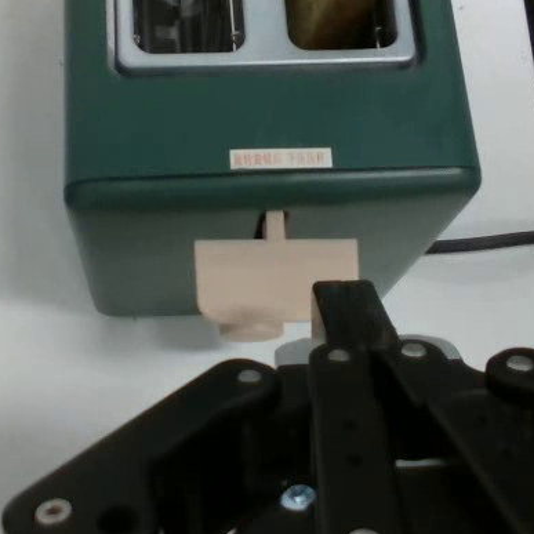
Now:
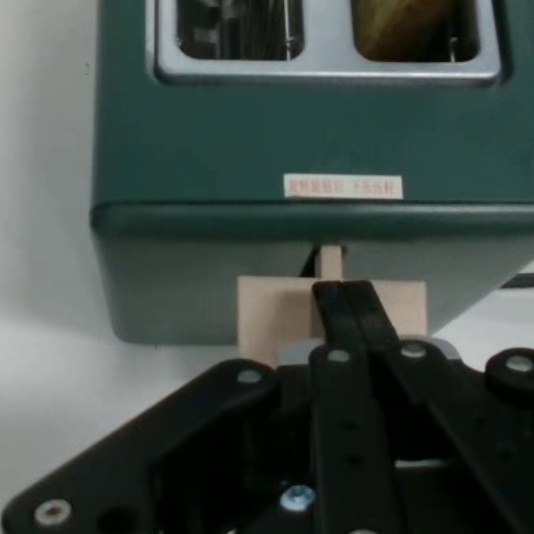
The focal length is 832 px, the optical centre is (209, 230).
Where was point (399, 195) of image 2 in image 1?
[329, 164]
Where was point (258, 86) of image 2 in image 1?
[206, 75]
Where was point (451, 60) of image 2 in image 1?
[377, 46]
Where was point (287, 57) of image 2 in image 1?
[233, 49]
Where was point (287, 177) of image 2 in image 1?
[232, 152]
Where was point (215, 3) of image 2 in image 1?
[175, 3]
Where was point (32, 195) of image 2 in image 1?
[15, 185]
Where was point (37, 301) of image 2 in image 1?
[24, 282]
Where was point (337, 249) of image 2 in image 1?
[280, 214]
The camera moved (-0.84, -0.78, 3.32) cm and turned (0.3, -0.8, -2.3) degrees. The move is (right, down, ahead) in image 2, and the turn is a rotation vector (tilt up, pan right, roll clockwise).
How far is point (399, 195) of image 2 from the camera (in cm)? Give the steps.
Same point in image 1: (329, 164)
Lens distortion: small
Without the rotation = (329, 164) rotated by (-0.3, 0.8, 2.3) degrees = (343, 173)
Shift in x = 343 - 399 = -56 px
Pixels from centre = 343 - 209 = 134 px
Depth = (focal length * move right - pixels from centre * move ahead) / shift = (832 * (-0.84) - 134 * 3.32) / (-56) = (-698.88 - 444.88) / (-56) = -1143.76 / (-56) = 20.4 cm
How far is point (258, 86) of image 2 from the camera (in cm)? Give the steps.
Same point in image 1: (206, 75)
Lens distortion: small
Without the rotation = (206, 75) rotated by (-0.3, 0.8, 2.3) degrees = (224, 80)
Shift in x = 224 - 258 = -34 px
Pixels from centre = 224 - 209 = 15 px
Depth = (focal length * move right - pixels from centre * move ahead) / shift = (832 * (-0.84) - 15 * 3.32) / (-34) = (-698.88 - 49.8) / (-34) = -748.68 / (-34) = 22.0 cm
